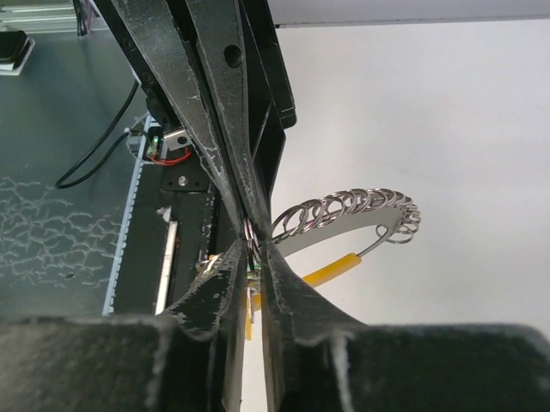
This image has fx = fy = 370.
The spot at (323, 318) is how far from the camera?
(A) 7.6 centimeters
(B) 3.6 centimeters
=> A
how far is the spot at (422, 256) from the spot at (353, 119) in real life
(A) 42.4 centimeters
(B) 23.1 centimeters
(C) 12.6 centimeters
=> B
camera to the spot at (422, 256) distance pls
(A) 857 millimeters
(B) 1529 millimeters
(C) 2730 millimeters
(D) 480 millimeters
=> D
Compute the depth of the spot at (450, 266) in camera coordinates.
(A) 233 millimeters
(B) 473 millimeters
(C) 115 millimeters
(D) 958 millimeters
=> B
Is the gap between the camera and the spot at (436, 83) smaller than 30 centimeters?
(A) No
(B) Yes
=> A
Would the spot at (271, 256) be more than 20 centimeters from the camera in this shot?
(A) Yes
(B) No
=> B
